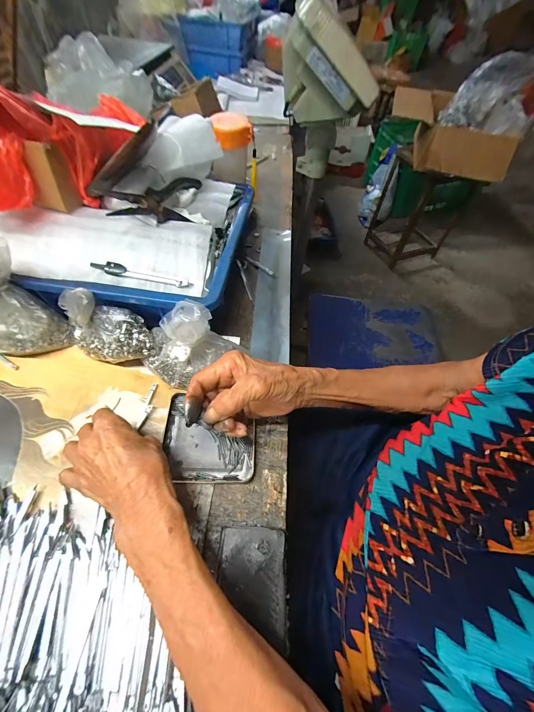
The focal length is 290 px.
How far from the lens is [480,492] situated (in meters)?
0.223

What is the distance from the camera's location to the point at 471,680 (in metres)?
0.158

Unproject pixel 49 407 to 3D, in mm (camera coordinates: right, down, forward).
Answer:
(-247, 58, 330)

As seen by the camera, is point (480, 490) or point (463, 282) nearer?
point (480, 490)

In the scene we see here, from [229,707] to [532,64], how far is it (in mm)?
1858

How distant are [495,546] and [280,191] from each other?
2.203 ft

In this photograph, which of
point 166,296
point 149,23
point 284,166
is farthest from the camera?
point 149,23

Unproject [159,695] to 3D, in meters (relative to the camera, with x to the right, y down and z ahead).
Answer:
(-0.076, 0.239, 0.205)

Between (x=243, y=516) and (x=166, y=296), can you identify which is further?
(x=166, y=296)

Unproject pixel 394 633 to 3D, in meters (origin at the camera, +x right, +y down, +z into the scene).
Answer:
(0.094, 0.206, 0.216)

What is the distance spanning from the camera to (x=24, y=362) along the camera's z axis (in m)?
0.361

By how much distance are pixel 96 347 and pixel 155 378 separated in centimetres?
7.6

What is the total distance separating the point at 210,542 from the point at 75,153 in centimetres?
44.7

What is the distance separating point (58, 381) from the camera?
1.149ft

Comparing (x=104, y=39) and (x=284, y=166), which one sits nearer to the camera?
(x=284, y=166)

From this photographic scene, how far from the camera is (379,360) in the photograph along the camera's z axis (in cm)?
105.9

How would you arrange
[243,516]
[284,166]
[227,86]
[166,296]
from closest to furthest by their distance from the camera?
[243,516] < [166,296] < [284,166] < [227,86]

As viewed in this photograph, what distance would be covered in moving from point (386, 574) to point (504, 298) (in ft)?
5.453

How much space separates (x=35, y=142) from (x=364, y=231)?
199.5 cm

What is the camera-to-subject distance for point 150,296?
1.092 feet

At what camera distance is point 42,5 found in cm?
117.5

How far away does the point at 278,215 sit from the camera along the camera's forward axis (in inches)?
23.13

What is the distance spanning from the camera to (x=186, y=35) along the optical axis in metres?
1.240
